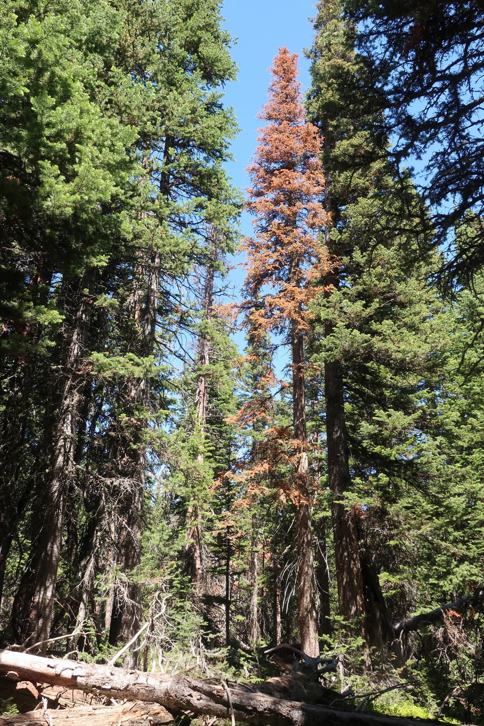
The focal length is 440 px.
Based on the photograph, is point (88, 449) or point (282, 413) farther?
point (282, 413)

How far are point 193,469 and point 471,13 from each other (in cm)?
907

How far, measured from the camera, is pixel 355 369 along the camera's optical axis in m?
12.0

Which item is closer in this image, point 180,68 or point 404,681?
point 404,681

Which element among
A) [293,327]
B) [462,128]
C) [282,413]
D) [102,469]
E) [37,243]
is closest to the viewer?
[462,128]

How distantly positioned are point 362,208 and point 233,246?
355 cm

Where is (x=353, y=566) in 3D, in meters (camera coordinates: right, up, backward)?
(2.68, -4.89, -10.66)

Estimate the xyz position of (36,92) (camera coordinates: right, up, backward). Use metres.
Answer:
(-3.51, 4.62, -7.41)

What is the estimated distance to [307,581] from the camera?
34.8ft

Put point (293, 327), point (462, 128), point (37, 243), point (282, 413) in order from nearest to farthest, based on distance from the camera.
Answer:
point (462, 128)
point (37, 243)
point (293, 327)
point (282, 413)

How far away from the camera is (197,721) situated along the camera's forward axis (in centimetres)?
508

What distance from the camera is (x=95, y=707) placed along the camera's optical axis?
16.3 ft

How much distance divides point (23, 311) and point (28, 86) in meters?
3.88

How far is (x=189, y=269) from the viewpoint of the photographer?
444 inches

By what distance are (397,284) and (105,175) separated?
289 inches

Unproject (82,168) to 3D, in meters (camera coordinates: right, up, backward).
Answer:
(-2.70, 3.30, -7.39)

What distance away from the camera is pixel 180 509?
1447cm

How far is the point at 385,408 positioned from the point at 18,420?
8713mm

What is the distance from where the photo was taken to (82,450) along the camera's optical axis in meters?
11.0

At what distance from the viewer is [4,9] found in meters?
7.22

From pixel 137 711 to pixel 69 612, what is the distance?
555 cm

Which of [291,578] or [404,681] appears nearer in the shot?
[404,681]

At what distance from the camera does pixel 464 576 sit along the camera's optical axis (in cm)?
874
